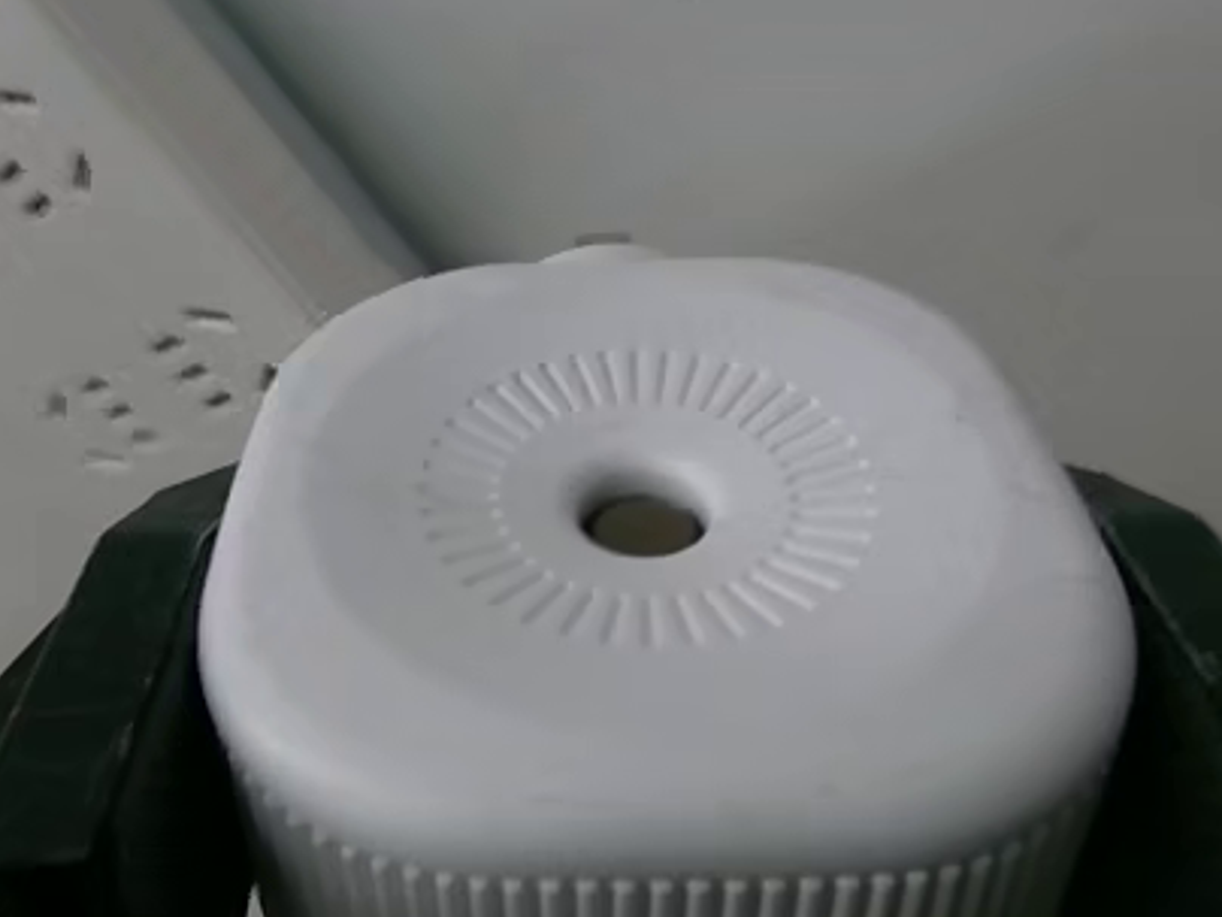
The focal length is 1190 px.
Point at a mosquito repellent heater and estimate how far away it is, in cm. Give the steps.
Pixel: (663, 634)
Edge pixels: (204, 668), (1129, 668)
Size in pixels = 1129 − 204 = 925 px
Real size ≈ 5.1 cm
Depth = focal length × real size / size in pixels = 1190 × 5.1 / 925 = 6.6 cm
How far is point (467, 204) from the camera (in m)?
0.198
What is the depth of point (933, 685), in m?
0.062
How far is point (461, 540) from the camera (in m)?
0.071
